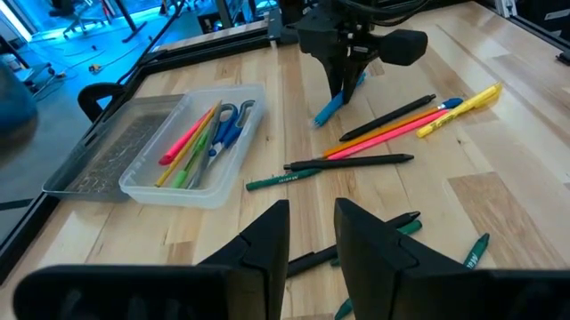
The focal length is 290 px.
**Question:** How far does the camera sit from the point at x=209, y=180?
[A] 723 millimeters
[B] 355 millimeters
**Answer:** B

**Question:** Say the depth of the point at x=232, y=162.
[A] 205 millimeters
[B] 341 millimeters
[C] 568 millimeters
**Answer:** B

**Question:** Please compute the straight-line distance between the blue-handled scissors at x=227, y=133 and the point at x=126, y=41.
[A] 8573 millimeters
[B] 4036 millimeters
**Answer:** B

